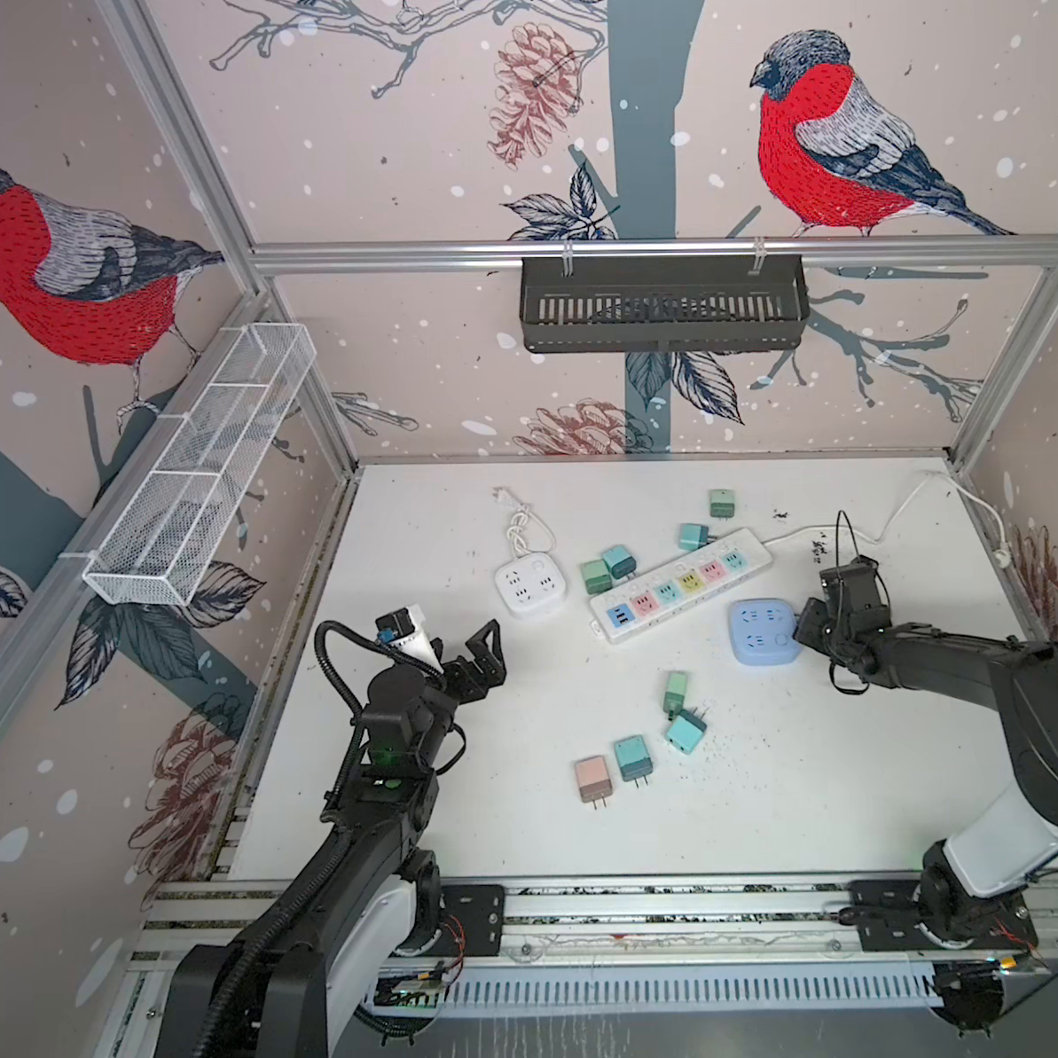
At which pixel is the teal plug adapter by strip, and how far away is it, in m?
(691, 536), 1.090 m
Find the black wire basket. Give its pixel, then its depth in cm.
(591, 308), 107.9 cm
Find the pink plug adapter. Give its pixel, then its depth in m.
(594, 782), 0.833 m
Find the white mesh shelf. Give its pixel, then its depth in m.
(139, 561), 0.701 m
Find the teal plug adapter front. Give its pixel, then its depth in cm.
(636, 764), 84.6 cm
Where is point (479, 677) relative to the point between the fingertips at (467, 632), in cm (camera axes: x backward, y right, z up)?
8.3, 3.4, -3.9
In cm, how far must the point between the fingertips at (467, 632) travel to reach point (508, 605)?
14.8
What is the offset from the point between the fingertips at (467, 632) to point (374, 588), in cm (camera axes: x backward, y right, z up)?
-18.5, -19.5, 3.8
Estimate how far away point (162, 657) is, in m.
0.798
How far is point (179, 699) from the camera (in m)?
0.825
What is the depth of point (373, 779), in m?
0.661
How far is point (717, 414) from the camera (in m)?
1.224
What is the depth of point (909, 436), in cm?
124.4
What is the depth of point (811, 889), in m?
0.780
